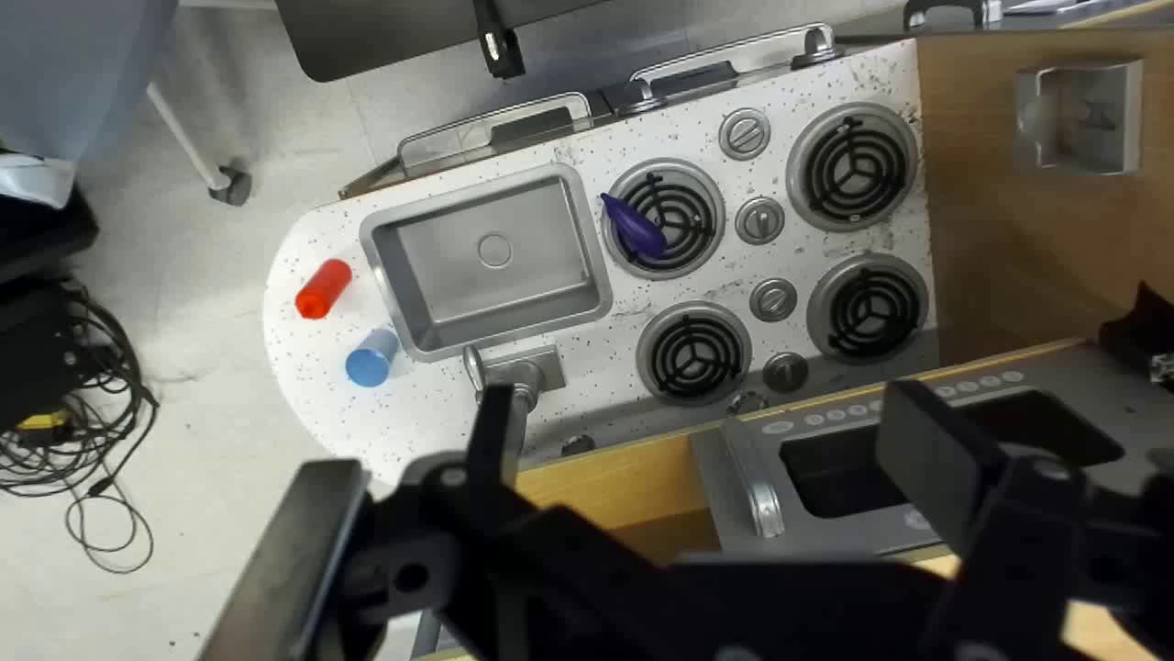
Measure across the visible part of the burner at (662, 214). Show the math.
Actual size ≈ 13.0 cm
Edges: (654, 161), (673, 277)
Size in the image = √((673 - 654)² + (277 - 161)²) = 118 px
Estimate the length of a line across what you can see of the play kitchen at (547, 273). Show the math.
Actual size ≈ 75.9 cm
Edges: (265, 342), (924, 183)
Size in the image = √((924 - 265)² + (342 - 183)²) = 678 px
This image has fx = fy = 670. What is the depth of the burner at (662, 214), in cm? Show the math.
Depth = focal length · actual size / size in the image = 670 · 13.0 / 118 = 73.8 cm
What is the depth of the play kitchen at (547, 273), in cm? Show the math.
Depth = focal length · actual size / size in the image = 670 · 75.9 / 678 = 75.0 cm
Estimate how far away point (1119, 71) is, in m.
0.442
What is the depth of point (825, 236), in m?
0.750
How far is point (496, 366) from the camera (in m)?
0.768
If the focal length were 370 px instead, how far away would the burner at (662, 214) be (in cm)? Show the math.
Depth = focal length · actual size / size in the image = 370 · 13.0 / 118 = 40.8 cm
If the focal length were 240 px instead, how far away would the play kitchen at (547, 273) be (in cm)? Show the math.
Depth = focal length · actual size / size in the image = 240 · 75.9 / 678 = 26.9 cm
